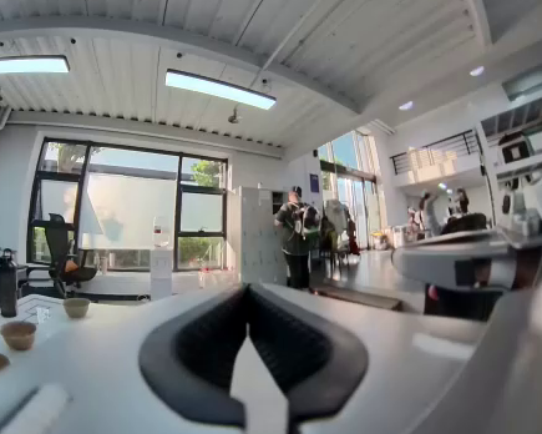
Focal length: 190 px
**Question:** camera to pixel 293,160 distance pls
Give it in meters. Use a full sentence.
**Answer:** Seen from the camera, pixel 293,160 lies at a depth of 3.88 m.

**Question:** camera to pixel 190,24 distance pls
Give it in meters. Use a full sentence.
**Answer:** Seen from the camera, pixel 190,24 lies at a depth of 1.03 m.

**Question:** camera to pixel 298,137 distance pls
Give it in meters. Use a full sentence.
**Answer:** Seen from the camera, pixel 298,137 lies at a depth of 3.52 m.

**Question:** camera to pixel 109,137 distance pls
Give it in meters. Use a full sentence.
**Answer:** Seen from the camera, pixel 109,137 lies at a depth of 2.25 m.

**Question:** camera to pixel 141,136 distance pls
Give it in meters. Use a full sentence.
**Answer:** Seen from the camera, pixel 141,136 lies at a depth of 2.51 m.

